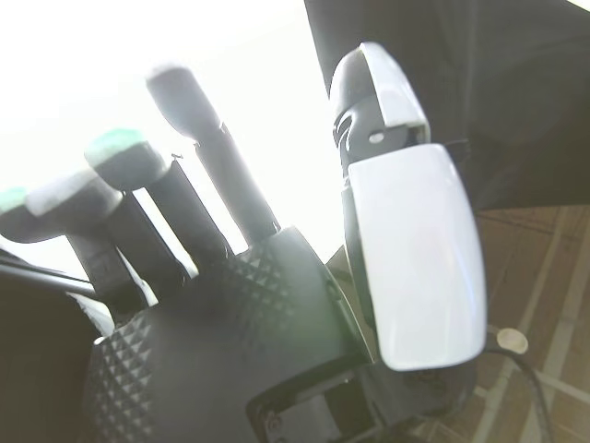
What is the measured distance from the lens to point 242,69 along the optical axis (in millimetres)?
446

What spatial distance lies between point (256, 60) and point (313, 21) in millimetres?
136

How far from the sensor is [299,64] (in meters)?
0.506

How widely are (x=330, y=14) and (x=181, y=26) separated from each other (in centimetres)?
25.9

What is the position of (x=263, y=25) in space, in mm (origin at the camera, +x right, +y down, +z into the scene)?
(-65, -330, 441)

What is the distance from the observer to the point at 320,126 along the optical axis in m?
0.592

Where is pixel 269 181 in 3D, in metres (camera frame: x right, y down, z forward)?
(-0.068, -0.123, 0.560)

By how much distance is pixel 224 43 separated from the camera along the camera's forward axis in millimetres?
412

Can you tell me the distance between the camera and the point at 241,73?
0.446 meters

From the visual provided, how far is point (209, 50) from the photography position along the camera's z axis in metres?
0.401

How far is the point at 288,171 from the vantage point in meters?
0.581

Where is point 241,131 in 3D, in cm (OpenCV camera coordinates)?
(-10.4, -18.6, 48.3)

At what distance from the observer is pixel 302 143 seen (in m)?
0.579

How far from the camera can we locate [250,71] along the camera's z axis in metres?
0.455

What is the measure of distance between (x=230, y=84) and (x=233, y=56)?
0.121ft

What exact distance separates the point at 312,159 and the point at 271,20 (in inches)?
9.43
